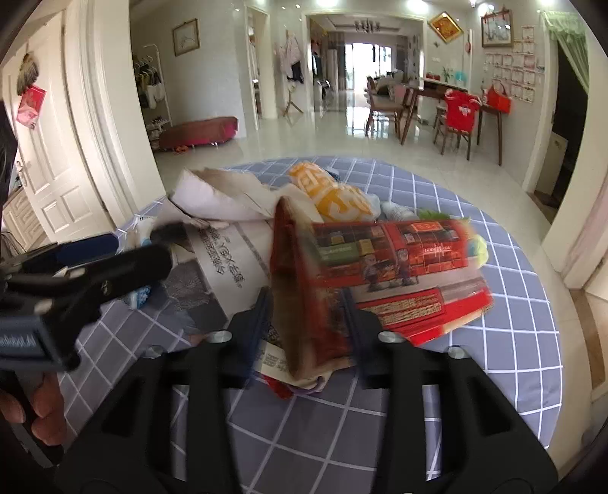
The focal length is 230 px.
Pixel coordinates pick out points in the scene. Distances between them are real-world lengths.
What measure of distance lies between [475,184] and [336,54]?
392.7 cm

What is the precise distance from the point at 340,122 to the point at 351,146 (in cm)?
108.4

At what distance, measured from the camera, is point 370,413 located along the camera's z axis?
100mm

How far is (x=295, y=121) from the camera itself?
133.94 inches

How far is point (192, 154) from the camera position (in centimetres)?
266.3

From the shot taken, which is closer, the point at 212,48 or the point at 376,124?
the point at 212,48

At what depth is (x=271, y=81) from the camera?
10.758ft

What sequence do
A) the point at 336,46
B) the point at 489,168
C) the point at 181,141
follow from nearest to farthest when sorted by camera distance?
the point at 489,168 < the point at 181,141 < the point at 336,46

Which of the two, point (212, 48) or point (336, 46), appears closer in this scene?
point (212, 48)

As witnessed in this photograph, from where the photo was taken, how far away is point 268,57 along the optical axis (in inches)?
117.91

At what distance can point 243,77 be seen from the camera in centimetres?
245.5

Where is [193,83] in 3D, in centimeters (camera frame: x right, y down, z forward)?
(-151.1, -203.6, 241.1)

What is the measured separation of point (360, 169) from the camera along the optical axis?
1.089 ft

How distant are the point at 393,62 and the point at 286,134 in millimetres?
3058

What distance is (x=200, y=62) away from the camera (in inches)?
87.28

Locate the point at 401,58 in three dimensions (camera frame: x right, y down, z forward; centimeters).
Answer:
(192.4, -353.8, 345.0)

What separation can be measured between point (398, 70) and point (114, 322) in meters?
5.079
